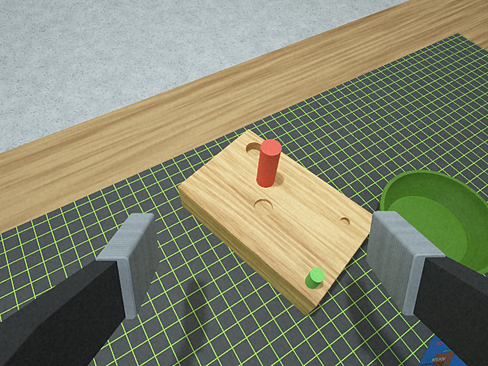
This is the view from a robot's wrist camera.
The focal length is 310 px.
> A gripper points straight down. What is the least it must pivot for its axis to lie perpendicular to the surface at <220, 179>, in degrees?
Roughly 0°.
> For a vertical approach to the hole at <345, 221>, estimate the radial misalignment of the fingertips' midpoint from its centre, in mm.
Roughly 71 millimeters.
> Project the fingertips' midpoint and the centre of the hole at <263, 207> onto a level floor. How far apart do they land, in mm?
Roughly 47 millimeters.
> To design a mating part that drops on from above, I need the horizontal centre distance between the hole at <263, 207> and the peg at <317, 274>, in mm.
Roughly 56 millimeters.
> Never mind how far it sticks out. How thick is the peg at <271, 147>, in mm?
Roughly 13 millimeters.
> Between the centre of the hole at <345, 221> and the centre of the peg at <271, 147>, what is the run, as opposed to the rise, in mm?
Roughly 60 millimeters.
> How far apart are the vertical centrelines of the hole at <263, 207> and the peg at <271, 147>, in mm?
Roughly 22 millimeters.
